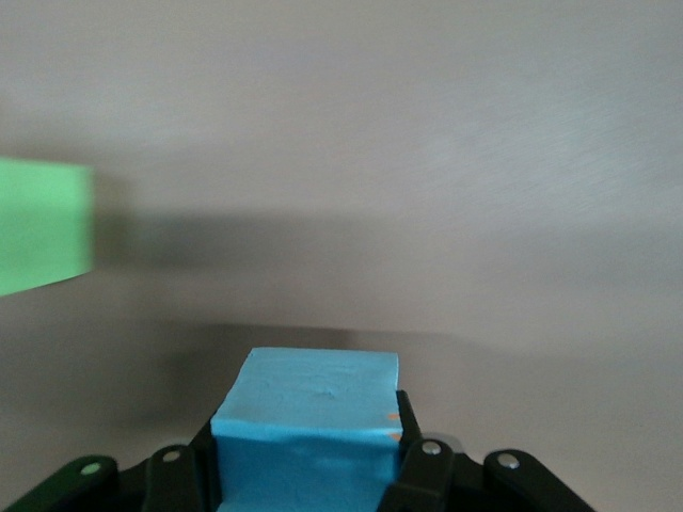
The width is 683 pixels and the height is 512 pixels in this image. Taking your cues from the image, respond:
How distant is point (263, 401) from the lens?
134 millimetres

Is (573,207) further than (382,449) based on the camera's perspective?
Yes

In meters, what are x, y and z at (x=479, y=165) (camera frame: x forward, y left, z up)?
(0.209, -0.069, 0.047)

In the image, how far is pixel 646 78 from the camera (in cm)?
19.7

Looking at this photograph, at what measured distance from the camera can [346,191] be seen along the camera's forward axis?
216 millimetres

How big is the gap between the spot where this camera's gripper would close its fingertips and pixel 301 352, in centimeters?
2.3

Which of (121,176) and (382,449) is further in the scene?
(121,176)

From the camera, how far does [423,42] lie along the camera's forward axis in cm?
20.2

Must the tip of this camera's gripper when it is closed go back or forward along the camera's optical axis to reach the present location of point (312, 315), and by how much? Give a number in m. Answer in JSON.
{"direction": "forward", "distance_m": 0.063}

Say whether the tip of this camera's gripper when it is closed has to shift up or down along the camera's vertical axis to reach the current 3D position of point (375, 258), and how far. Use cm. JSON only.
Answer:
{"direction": "up", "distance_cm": 5.9}

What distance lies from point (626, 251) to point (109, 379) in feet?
0.96

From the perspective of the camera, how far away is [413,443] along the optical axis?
0.12 meters

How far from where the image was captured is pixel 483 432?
0.753 feet

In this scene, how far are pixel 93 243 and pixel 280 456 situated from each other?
0.18m

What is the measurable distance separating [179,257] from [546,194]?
19.7 cm

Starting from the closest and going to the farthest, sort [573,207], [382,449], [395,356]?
[382,449], [395,356], [573,207]

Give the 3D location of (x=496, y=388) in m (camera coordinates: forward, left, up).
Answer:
(0.225, -0.084, -0.072)

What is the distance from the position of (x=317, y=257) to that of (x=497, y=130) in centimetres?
11.2

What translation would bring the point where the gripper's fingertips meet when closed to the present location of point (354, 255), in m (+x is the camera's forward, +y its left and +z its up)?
(0.057, -0.016, 0.061)

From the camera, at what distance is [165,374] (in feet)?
0.78

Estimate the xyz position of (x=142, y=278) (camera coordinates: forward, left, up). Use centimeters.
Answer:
(23.0, 11.3, -1.2)

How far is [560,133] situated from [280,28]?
0.15 m

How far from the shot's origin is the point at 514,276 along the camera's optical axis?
216 millimetres

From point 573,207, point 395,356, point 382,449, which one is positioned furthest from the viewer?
point 573,207

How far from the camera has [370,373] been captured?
154 mm

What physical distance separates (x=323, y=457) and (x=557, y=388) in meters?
0.16

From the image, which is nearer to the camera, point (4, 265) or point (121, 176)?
point (4, 265)
